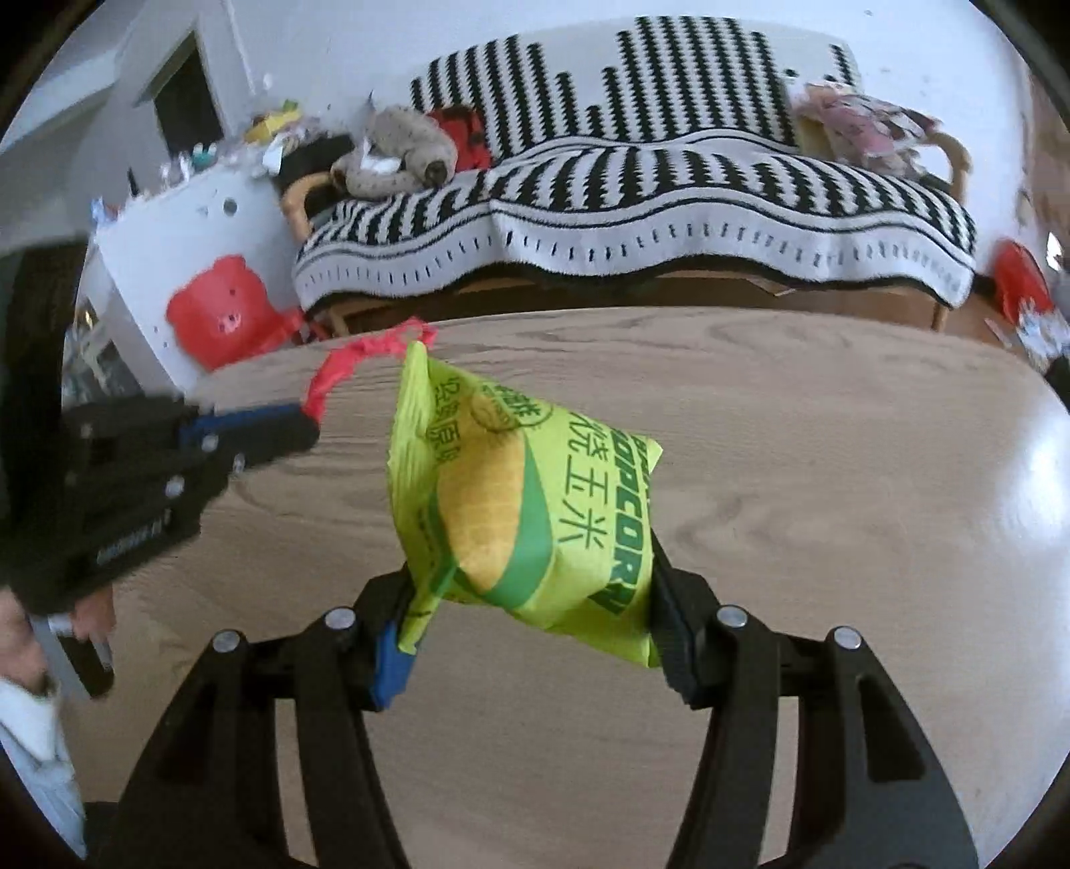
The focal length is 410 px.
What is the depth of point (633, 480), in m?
0.098
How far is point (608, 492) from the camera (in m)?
0.091
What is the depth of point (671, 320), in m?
0.302
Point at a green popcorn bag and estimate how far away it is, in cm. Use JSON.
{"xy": [528, 509], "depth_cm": 7.7}
